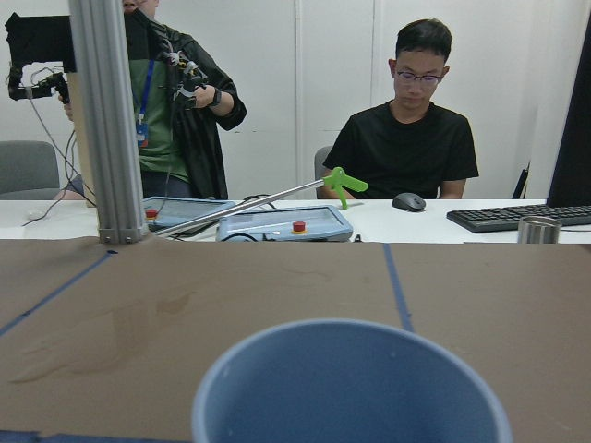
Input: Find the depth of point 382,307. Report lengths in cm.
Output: around 45.1 cm
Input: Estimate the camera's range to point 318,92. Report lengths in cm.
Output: around 246.0 cm
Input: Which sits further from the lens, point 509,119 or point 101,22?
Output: point 509,119
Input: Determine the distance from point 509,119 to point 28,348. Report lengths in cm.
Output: around 261.2 cm
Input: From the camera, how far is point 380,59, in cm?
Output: around 239.3 cm
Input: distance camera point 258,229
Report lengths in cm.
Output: around 96.3 cm
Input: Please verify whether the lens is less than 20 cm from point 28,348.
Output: no
